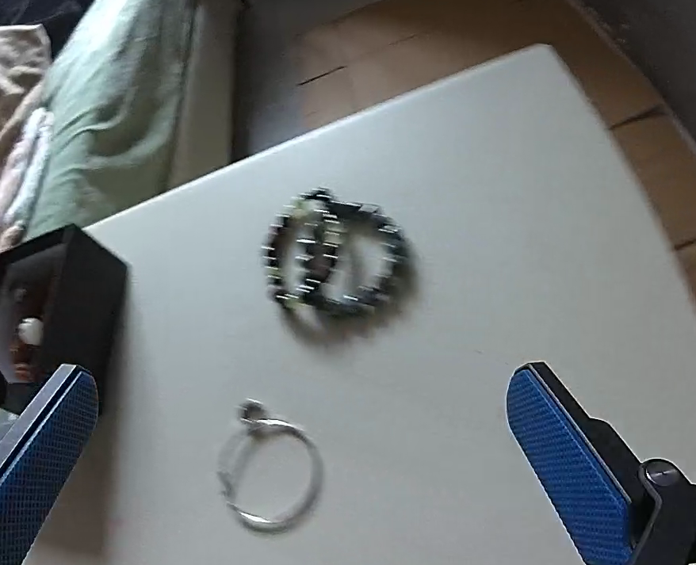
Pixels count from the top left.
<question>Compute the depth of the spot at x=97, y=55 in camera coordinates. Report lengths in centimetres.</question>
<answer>62 centimetres</answer>
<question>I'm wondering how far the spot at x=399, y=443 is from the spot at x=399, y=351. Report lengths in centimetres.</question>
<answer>4 centimetres</answer>
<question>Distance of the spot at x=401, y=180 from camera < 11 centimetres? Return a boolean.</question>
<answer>false</answer>
